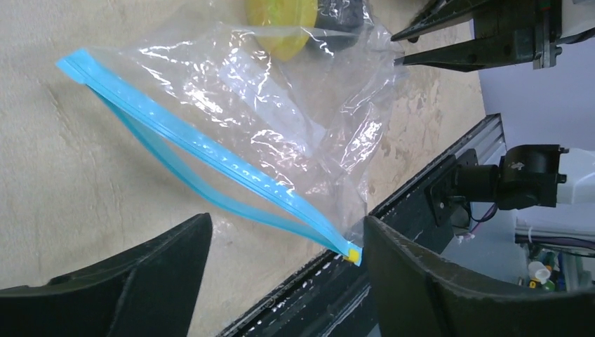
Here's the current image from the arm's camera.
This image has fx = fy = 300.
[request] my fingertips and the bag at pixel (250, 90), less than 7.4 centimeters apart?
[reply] No
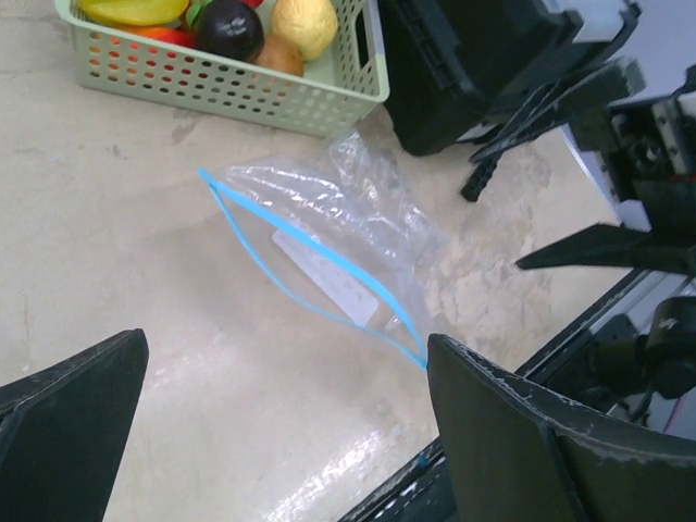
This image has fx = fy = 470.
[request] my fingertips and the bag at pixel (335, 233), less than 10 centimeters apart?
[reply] No
